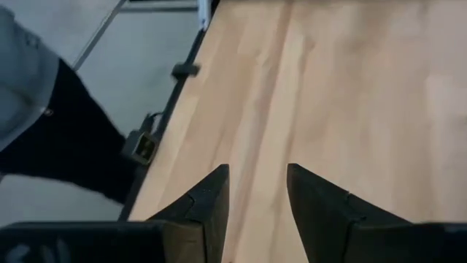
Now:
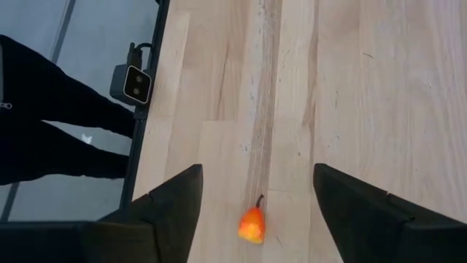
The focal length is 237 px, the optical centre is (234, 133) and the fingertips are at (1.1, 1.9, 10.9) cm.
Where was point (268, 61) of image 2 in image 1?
[252, 149]
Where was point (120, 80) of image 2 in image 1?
[132, 144]
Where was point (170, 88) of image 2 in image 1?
[170, 154]
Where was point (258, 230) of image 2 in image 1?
out of view
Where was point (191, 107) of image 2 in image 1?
[185, 175]
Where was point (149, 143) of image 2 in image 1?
[144, 194]
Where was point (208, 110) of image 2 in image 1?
[198, 180]
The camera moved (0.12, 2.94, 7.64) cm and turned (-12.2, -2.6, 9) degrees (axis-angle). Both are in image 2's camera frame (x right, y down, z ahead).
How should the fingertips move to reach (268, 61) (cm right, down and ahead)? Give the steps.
Match in image 1: (252, 149)
Lens distortion: small
With the camera's turn undone = (252, 149) rotated by (12.2, 2.6, -9) degrees = (261, 94)
Parallax in y = 94 - 61 = 33 px
Pixels from centre = 94 - 133 = -39 px
Depth = (focal length * move down - pixels from centre * move ahead) / parallax = (237 * 2.94 - (-39) * 7.64) / 33 = (696.78 - (-297.96)) / 33 = 994.74 / 33 = 30.1 cm
Right of the camera = (x - centre x) * depth / focal length = (268 - 234) * 30.1 / 237 = 4.3 cm
Down from the camera = (y - centre y) * depth / focal length = (61 - 133) * 30.1 / 237 = -9.1 cm
From the fingertips = (right, down, depth) - fingertips = (4.3, -9.1, 30.1) - (1.1, 1.9, 10.9) = (3.2, -11.0, 19.2) cm
Would closing now pinch that exact spot? no
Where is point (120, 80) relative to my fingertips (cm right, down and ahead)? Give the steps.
Match in image 1: (132, 144)
Lens distortion: small
With the camera's turn undone = (132, 144) rotated by (12.2, 2.6, -9) degrees = (143, 109)
Parallax in y = 109 - 80 = 29 px
Pixels from centre = 109 - 133 = -24 px
Depth = (focal length * move down - pixels from centre * move ahead) / parallax = (237 * 2.94 - (-24) * 7.64) / 29 = (696.78 - (-183.36)) / 29 = 880.14 / 29 = 30.3 cm
Right of the camera ≈ -14.8 cm
Down from the camera ≈ -6.8 cm
From the fingertips = (right, down, depth) - fingertips = (-14.8, -6.8, 30.3) - (1.1, 1.9, 10.9) = (-15.9, -8.7, 19.4) cm
Would closing now pinch that exact spot? no
